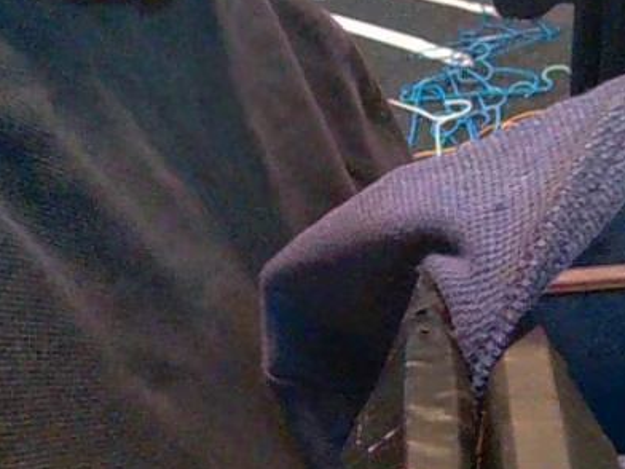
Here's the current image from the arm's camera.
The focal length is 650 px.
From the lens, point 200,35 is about 233 millimetres away.
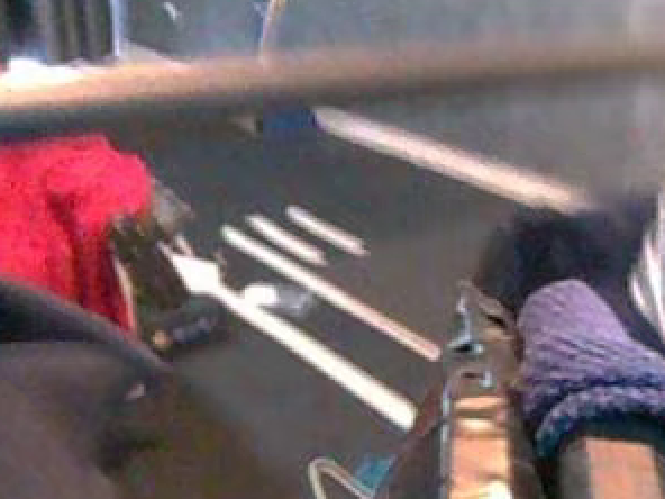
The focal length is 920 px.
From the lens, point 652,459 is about 64 millimetres away.
